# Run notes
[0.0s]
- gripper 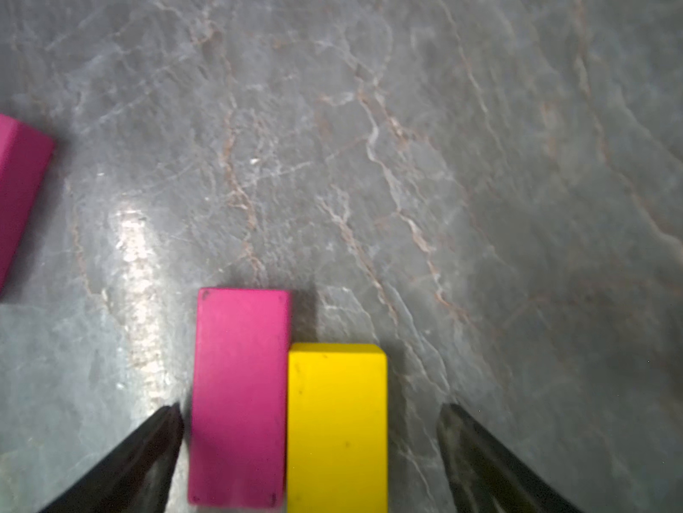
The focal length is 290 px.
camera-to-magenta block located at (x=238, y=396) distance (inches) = 3.3
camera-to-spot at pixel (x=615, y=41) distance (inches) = 4.7
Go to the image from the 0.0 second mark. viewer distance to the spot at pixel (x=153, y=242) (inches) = 3.8
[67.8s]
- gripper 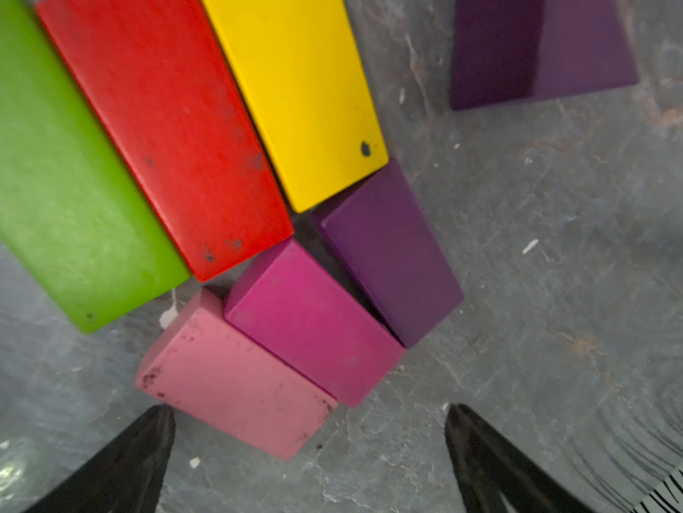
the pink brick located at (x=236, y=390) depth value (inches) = 3.4
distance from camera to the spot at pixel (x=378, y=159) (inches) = 3.2
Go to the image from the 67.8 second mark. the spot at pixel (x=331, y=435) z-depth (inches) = 5.0
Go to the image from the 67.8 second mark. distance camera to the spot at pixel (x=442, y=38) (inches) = 3.7
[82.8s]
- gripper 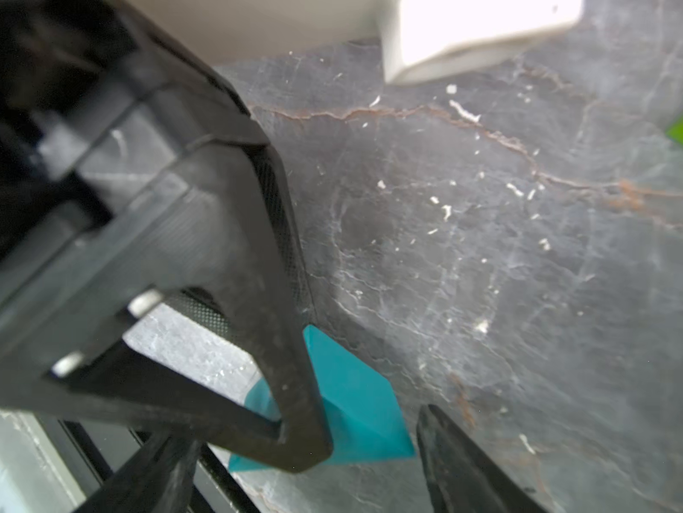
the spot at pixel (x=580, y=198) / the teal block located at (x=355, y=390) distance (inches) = 4.0
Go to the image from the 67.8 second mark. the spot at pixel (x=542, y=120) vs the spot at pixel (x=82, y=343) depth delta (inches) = 1.7
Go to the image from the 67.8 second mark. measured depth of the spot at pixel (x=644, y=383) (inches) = 9.0
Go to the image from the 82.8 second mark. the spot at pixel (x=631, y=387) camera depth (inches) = 4.2
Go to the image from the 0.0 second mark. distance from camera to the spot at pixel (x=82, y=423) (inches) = 3.6
